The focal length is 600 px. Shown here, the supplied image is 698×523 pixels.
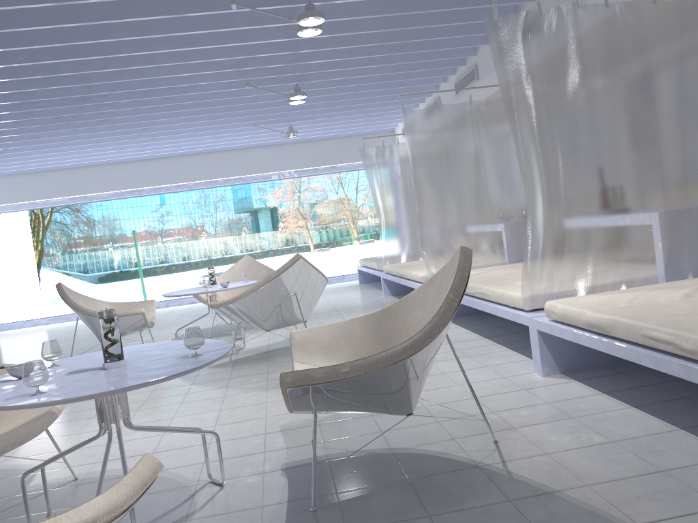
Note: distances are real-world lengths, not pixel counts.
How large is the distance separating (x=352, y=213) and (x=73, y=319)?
5.39 meters

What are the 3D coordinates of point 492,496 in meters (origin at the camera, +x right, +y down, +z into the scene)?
(0.44, 0.73, 1.86)

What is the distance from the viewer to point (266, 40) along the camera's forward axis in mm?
4814

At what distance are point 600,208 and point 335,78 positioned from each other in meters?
3.83

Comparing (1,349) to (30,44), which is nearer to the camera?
(30,44)

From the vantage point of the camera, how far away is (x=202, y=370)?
4427mm

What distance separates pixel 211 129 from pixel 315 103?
67.0 inches

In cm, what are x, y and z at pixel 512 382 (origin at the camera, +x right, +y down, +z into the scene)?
(83, 61, 306)

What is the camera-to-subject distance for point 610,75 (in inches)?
124

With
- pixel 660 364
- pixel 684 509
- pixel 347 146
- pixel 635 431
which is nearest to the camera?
pixel 684 509

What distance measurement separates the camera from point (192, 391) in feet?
12.4

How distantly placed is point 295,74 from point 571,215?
11.8ft

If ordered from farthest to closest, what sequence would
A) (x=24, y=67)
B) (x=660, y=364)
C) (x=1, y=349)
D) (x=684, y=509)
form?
(x=1, y=349)
(x=24, y=67)
(x=660, y=364)
(x=684, y=509)

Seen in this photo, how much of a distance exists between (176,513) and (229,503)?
18 centimetres

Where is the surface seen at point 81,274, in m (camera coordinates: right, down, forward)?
(-5.06, 0.24, 11.44)

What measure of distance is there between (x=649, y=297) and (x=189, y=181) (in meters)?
8.40

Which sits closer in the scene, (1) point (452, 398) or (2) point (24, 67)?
(1) point (452, 398)

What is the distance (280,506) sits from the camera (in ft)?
6.52

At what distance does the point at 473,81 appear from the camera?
6.24 m

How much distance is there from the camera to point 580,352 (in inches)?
122

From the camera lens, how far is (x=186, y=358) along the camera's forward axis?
1.93m

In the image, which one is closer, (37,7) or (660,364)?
(660,364)

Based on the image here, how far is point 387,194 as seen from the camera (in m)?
7.50
